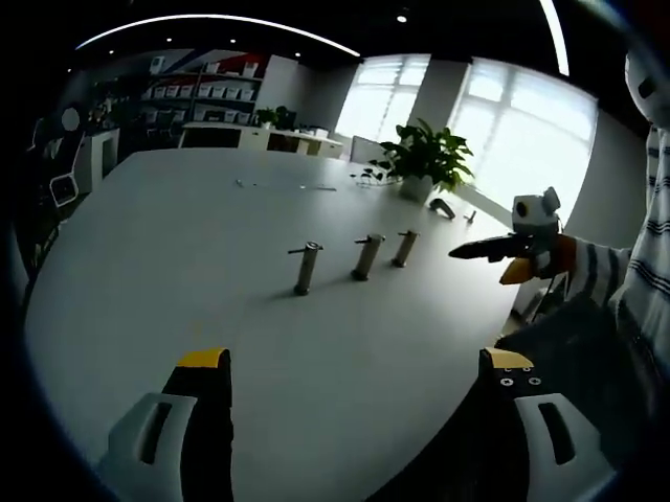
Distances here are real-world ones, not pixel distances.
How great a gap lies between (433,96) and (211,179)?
3.009 meters

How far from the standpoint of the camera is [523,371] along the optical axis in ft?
0.225

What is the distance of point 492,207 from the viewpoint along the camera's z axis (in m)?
2.045

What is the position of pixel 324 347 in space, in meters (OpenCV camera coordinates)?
(-0.026, 0.087, 0.197)

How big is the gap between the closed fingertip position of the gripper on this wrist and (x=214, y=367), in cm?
7.6

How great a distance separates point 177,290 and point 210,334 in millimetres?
71

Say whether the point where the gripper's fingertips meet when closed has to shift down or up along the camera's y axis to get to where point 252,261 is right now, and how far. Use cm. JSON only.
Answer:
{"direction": "up", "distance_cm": 5.1}

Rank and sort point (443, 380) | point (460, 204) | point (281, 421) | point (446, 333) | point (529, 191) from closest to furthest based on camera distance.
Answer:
point (281, 421) < point (443, 380) < point (446, 333) < point (460, 204) < point (529, 191)

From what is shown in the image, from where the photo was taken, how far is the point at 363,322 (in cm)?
24.1

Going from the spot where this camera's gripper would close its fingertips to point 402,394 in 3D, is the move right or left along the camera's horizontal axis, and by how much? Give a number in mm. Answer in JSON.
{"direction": "right", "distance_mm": 44}

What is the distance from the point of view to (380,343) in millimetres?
221

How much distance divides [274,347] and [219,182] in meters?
0.465

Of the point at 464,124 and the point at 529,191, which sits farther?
the point at 464,124

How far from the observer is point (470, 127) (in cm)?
206.3

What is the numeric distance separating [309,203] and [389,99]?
11.568 feet

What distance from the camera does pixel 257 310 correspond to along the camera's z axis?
0.207 metres

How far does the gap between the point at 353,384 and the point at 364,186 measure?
2.469 feet

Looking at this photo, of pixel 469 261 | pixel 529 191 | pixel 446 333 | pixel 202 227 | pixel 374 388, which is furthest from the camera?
pixel 529 191

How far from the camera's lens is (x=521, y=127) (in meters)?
1.585

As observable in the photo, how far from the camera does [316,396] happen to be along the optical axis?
0.497 ft

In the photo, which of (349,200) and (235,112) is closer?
(349,200)

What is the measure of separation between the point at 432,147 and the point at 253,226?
795 millimetres

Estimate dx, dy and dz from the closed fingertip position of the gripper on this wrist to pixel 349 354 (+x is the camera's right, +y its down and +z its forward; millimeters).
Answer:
(-5, 36, 83)

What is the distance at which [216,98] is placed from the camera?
10.320 ft

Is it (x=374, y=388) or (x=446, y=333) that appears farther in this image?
(x=446, y=333)

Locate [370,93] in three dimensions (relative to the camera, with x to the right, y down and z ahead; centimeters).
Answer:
(34.3, -292.2, 320.6)

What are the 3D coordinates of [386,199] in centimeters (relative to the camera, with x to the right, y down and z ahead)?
(12.6, -20.0, 75.7)
